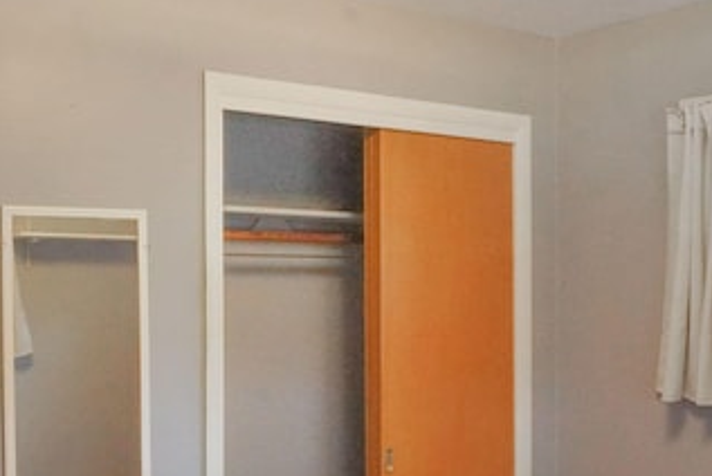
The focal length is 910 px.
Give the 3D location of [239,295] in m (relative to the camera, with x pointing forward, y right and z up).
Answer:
(3.40, -0.44, -0.22)

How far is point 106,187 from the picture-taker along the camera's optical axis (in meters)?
2.45

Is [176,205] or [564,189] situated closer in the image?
[176,205]

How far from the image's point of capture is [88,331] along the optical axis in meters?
2.45

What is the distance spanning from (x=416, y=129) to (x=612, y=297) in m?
0.90

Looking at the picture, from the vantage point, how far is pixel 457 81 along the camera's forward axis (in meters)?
3.17

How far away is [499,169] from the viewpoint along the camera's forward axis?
326 cm

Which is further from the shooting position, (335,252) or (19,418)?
(335,252)

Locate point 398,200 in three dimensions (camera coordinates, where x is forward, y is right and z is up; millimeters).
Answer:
(3015, 140, 117)

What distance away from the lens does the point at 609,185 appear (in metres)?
3.22

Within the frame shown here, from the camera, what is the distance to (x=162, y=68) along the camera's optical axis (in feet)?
8.44

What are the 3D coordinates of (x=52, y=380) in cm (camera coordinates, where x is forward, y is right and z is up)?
(238, -80, -38)

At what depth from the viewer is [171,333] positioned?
8.31 feet

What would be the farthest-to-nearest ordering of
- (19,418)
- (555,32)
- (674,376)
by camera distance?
(555,32)
(674,376)
(19,418)

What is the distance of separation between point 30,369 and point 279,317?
1.29m

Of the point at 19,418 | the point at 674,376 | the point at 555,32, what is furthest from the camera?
the point at 555,32

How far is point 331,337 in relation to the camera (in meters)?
3.61

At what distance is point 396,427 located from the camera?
9.67 ft

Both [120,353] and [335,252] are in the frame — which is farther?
[335,252]

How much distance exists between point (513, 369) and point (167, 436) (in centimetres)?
132

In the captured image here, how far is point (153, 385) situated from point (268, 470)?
1088 millimetres

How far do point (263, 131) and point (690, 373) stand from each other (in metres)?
1.76

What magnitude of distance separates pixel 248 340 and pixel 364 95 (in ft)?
3.45
